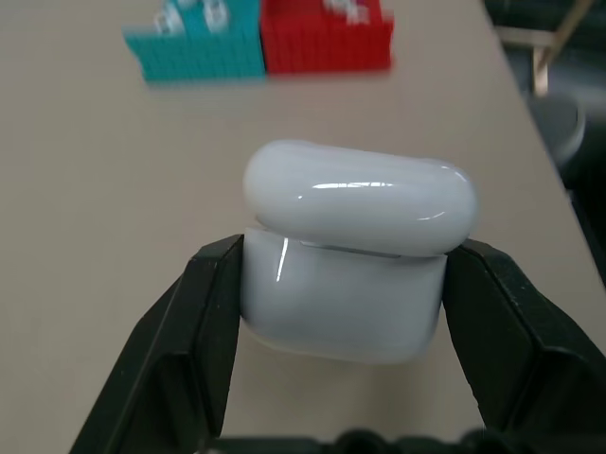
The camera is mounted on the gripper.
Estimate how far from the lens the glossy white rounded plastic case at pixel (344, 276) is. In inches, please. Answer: 3.4 in
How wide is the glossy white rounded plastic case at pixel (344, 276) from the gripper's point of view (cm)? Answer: 4.9 cm
